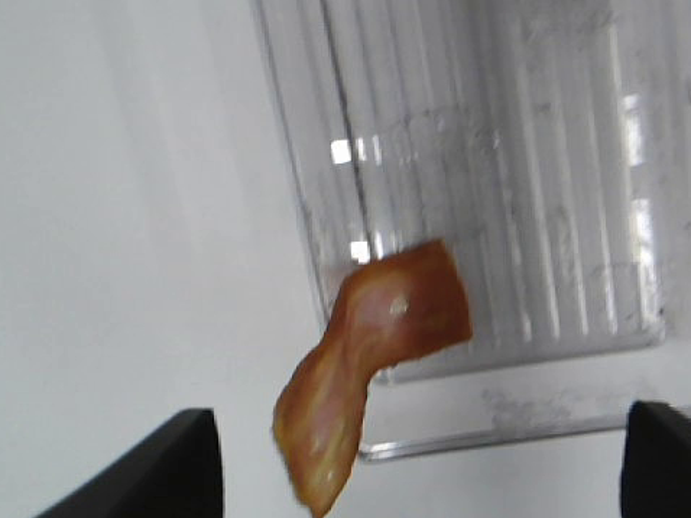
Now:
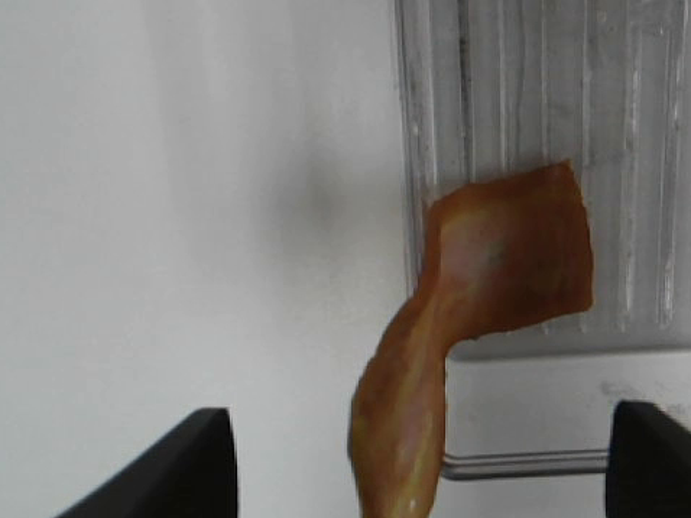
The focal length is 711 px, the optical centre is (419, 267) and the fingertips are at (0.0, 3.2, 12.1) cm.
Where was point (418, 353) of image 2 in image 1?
[325, 379]
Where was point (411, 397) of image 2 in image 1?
[321, 407]
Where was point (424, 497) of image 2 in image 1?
[340, 468]
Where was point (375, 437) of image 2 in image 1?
[291, 433]
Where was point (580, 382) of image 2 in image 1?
[469, 391]
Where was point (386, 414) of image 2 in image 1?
[300, 418]
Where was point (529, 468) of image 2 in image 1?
[430, 448]
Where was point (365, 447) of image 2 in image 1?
[284, 439]
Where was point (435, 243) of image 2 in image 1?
[342, 305]
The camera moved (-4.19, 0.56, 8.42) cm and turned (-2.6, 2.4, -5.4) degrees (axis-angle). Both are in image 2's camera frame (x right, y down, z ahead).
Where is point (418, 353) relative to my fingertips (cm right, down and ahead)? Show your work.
In image 1: (325, 379)
Lens distortion: small
Corrected for the turn = (325, 379) rotated by (2.6, -2.4, 5.4) degrees = (287, 336)
Shift in x = 287 − 418 = -131 px
Pixels from centre = 287 − 419 = -132 px
Depth = (focal length × move right − pixels from centre × move ahead) ÷ shift = (711 × (-4.19) − (-132) × 8.42) ÷ (-131) = (-2979.09 − (-1111.44)) ÷ (-131) = -1867.65 ÷ (-131) = 14.3 cm
Right of the camera = (x − centre x) × depth ÷ focal length = (418 − 419) × 14.3 ÷ 711 = 0.0 cm
Down from the camera = (y − centre y) × depth ÷ focal length = (353 − 267) × 14.3 ÷ 711 = 1.7 cm
Offset = (right, down, depth) − fingertips = (0.0, 1.7, 14.3) − (0.0, 3.2, 12.1) = (0.0, -1.5, 2.2) cm
Between the fingers? no
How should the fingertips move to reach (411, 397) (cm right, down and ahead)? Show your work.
In image 1: (321, 407)
Lens distortion: small
Corrected for the turn = (321, 407) rotated by (2.6, -2.4, 5.4) degrees = (280, 363)
Shift in x = 280 − 411 = -131 px
Pixels from centre = 280 − 419 = -139 px
Depth = (focal length × move right − pixels from centre × move ahead) ÷ shift = (711 × (-4.19) − (-139) × 8.42) ÷ (-131) = (-2979.09 − (-1170.38)) ÷ (-131) = -1808.71 ÷ (-131) = 13.8 cm
Right of the camera = (x − centre x) × depth ÷ focal length = (411 − 419) × 13.8 ÷ 711 = -0.2 cm
Down from the camera = (y − centre y) × depth ÷ focal length = (397 − 267) × 13.8 ÷ 711 = 2.5 cm
Offset = (right, down, depth) − fingertips = (-0.2, 2.5, 13.8) − (0.0, 3.2, 12.1) = (-0.2, -0.7, 1.7) cm
Between the fingers? no
